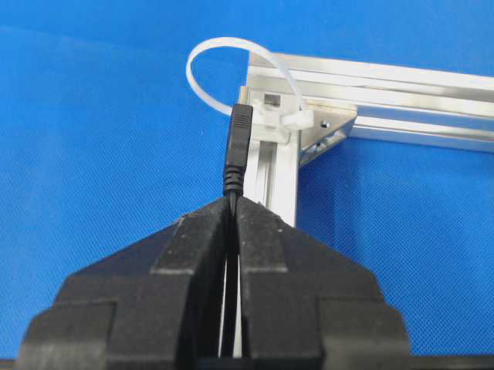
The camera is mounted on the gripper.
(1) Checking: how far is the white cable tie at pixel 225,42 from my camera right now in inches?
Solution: ~7.8 inches
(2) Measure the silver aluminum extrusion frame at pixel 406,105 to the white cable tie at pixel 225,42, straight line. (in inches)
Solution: ~4.2 inches
